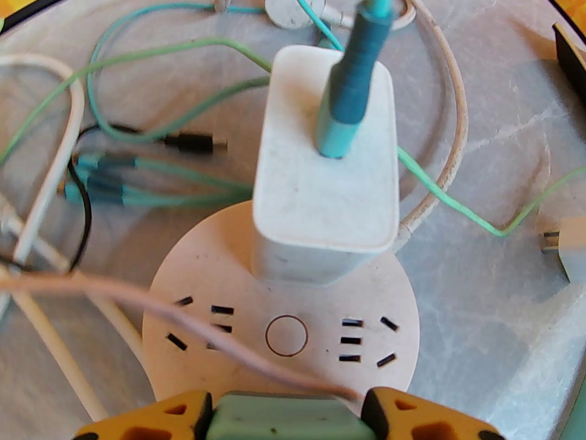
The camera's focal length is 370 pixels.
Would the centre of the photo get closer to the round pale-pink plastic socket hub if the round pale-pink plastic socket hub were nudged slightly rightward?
yes
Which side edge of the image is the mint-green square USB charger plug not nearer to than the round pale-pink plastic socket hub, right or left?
left
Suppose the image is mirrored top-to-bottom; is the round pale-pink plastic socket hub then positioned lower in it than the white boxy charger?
no
